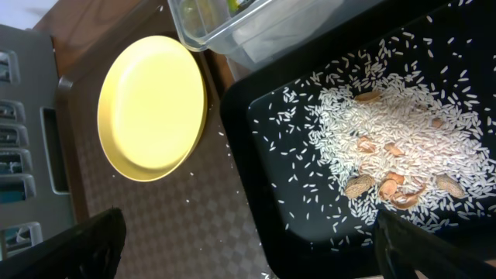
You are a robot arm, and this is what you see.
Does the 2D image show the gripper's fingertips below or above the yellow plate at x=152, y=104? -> The gripper's fingertips appear below the yellow plate at x=152, y=104 in the 2D image.
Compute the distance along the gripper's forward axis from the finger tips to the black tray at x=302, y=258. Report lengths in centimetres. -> The black tray: 9.8cm.
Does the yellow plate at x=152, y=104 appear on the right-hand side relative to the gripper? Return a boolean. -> False
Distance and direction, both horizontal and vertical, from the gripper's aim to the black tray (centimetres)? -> Needs 5.3cm right and 13.1cm down to point at the black tray.
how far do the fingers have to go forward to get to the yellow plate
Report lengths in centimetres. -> Around 24.8cm forward.
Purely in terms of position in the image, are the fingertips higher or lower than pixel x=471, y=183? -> In the image, the fingertips appear lower than pixel x=471, y=183.
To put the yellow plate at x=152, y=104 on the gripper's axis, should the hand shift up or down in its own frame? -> For pointing at the yellow plate at x=152, y=104, the required vertical shift in the gripper's frame is down.
